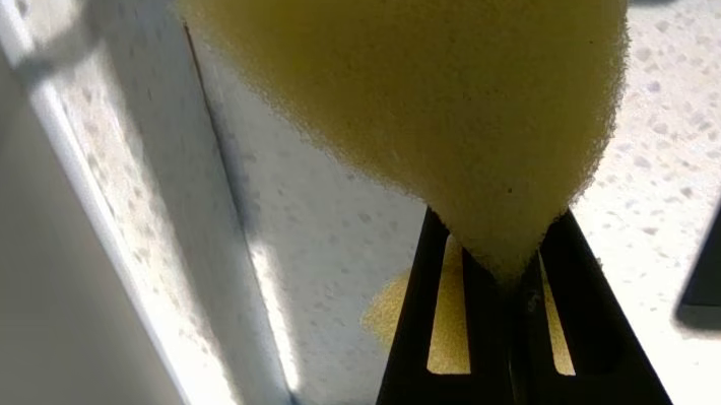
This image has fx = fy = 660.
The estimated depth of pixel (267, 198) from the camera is 217 millimetres.
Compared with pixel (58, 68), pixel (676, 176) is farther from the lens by 50 millimetres.
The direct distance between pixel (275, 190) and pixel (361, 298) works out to 59 millimetres.
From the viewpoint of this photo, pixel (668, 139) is 179 millimetres away.
